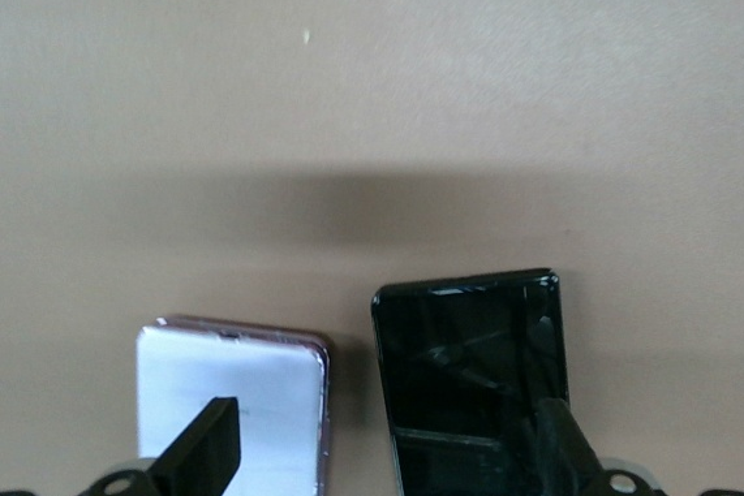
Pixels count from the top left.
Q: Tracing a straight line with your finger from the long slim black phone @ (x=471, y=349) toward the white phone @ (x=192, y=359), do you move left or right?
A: Left.
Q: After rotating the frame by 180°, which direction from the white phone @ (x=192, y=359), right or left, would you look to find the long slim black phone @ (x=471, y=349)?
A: Left.
